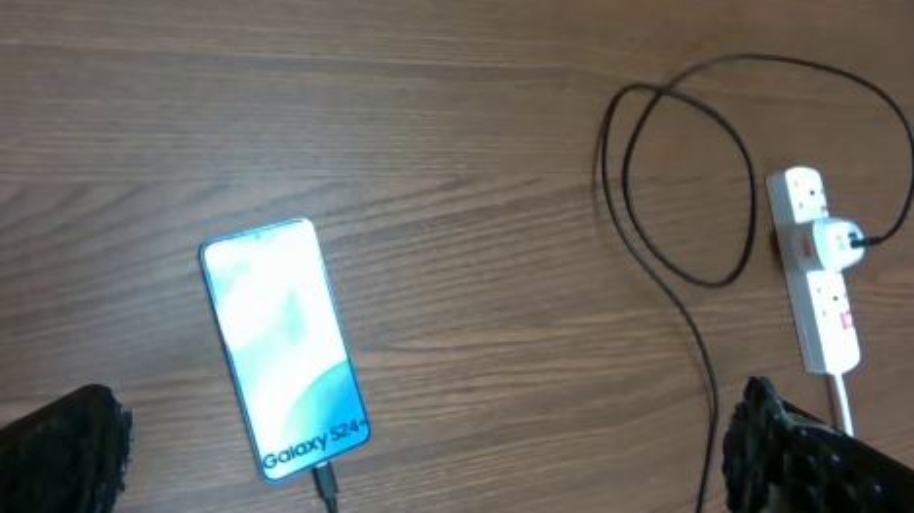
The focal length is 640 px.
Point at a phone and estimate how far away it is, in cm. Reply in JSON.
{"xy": [269, 285], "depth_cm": 41.8}
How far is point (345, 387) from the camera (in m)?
0.426
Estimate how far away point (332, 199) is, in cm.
45.5
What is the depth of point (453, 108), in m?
0.514
